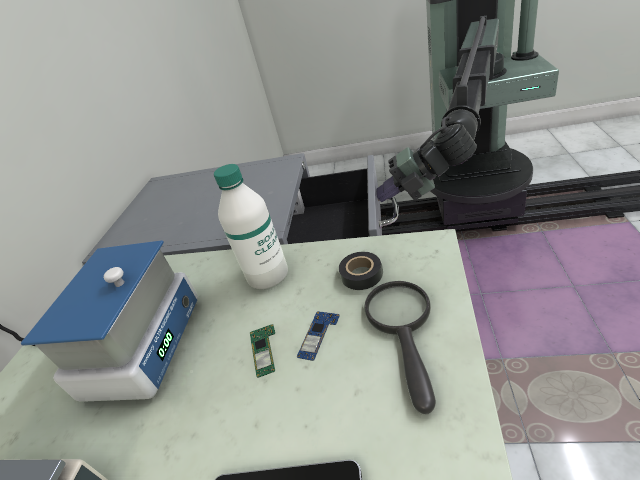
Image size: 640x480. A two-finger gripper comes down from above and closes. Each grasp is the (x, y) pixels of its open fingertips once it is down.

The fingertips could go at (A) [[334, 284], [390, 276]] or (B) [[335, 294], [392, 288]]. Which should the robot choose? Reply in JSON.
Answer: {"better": "A", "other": "slips"}

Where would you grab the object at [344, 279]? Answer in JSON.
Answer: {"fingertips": [[334, 278], [388, 267]]}

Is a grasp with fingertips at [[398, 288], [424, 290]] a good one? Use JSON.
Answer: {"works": false, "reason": "finger_hits_object"}

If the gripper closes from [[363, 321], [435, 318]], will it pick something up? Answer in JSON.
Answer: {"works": true}

